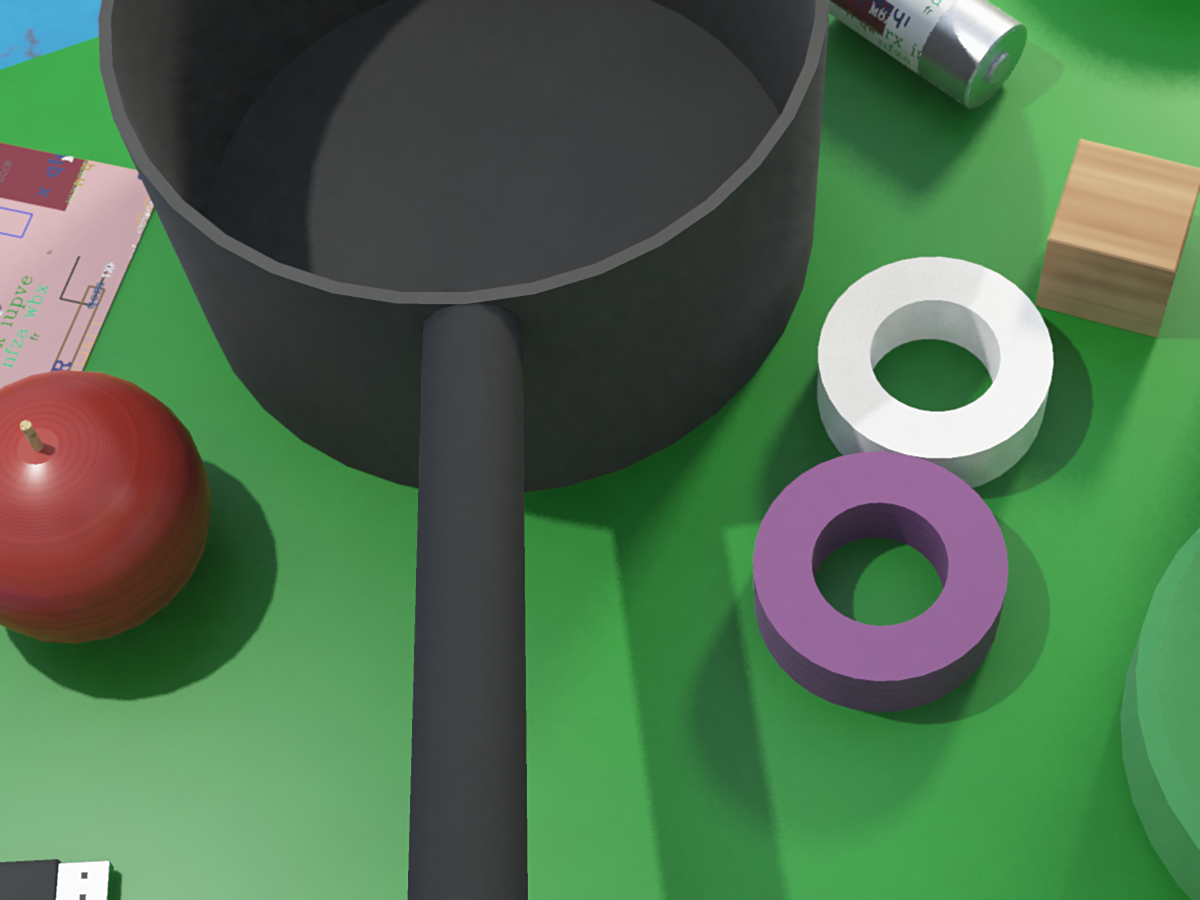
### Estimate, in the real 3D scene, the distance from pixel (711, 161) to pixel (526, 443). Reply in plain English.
The distance separating pixel (711, 161) and pixel (526, 443) is roughly 4.3 inches.

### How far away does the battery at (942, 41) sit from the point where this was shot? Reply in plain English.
Along the camera's viewing axis, the battery at (942, 41) is 24.5 inches out.

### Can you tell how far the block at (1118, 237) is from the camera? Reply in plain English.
From the viewpoint of this photo, the block at (1118, 237) is 22.8 inches away.

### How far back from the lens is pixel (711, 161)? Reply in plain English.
The camera is separated from pixel (711, 161) by 24.9 inches.

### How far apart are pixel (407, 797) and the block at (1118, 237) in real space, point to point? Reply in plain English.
The distance separating pixel (407, 797) and the block at (1118, 237) is roughly 8.6 inches.

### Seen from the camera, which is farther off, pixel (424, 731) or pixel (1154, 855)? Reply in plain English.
Between pixel (424, 731) and pixel (1154, 855), the object deeper in the scene is pixel (1154, 855).

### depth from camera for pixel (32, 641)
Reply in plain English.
The scene depth at pixel (32, 641) is 23.0 inches.

